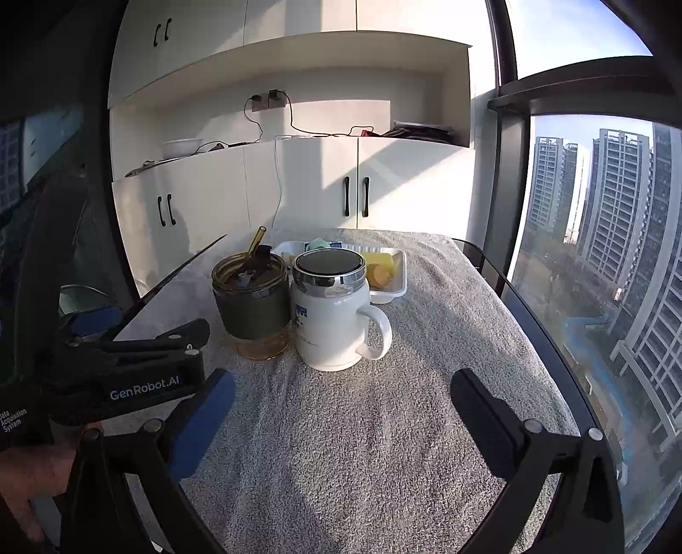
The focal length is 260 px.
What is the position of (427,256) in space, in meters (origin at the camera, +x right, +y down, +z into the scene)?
(0.200, -0.092, 0.585)

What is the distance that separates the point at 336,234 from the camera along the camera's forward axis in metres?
0.724

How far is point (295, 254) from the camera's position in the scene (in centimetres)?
57.8

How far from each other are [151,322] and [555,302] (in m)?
1.331

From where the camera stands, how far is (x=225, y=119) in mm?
1003

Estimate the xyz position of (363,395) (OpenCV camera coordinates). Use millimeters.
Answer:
(23, 105, 263)

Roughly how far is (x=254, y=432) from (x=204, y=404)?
0.173 m

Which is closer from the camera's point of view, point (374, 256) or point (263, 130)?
point (374, 256)

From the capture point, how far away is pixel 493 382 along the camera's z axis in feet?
0.866

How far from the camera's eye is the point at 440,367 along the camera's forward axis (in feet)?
0.959

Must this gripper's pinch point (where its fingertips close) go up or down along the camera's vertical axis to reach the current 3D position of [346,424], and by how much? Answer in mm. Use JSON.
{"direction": "down", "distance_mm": 88}

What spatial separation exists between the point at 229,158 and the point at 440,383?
35.49 inches

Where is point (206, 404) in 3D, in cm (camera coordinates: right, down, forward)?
(-4.9, 3.9, 7.9)

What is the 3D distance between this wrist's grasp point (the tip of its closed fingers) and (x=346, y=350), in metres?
0.152

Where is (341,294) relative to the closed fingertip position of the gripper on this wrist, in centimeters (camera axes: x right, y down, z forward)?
(-0.1, -3.8, 12.1)

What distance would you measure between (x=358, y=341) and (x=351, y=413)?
0.258ft

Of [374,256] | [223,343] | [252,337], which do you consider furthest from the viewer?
[374,256]

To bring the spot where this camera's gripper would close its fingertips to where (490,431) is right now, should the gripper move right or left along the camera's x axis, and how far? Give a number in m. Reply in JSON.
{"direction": "right", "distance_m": 0.049}

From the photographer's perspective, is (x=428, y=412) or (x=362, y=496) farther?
(x=428, y=412)

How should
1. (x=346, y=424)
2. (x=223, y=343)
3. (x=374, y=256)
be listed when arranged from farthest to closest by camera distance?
(x=374, y=256) > (x=223, y=343) > (x=346, y=424)

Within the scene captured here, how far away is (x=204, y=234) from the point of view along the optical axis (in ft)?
2.969

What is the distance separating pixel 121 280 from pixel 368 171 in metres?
1.316

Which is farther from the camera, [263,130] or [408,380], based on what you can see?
[263,130]

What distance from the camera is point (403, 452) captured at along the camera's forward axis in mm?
203

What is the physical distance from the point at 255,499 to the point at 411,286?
0.408 m

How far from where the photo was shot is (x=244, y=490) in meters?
0.166

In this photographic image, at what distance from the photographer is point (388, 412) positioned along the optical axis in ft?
0.792
